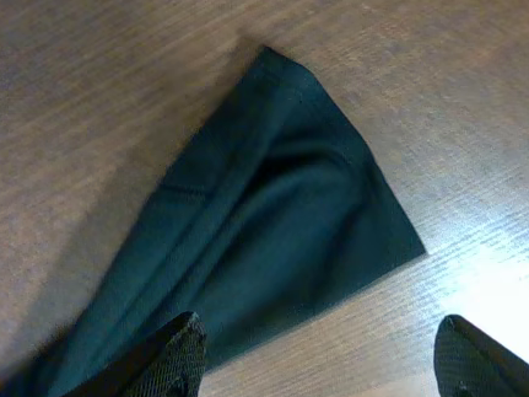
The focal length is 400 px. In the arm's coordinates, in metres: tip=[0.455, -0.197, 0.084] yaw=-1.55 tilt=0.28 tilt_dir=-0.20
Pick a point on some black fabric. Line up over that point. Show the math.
Black fabric: at (271, 227)
Where the gripper would land: (307, 232)
Offset right in the image: about -0.017 m
Offset up in the image: about 0.002 m
Image right, in the arm's axes = (cos(yaw), sin(yaw)) = (cos(-1.55), sin(-1.55)) = (0.021, -1.000)
Image up, in the arm's axes = (-sin(yaw), cos(yaw)) = (1.000, 0.021)
Move = offset right * image right + offset up * image up = -0.017 * (0.021, -1.000) + 0.002 * (1.000, 0.021) = (0.002, 0.017) m
Goal = tip + move = (0.455, -0.197) + (0.002, 0.017) = (0.457, -0.180) m
Length of the move = sqrt(0.002^2 + 0.017^2) = 0.017 m
Lined up before moving (within 0.02 m)? 0.017 < 0.02, so yes
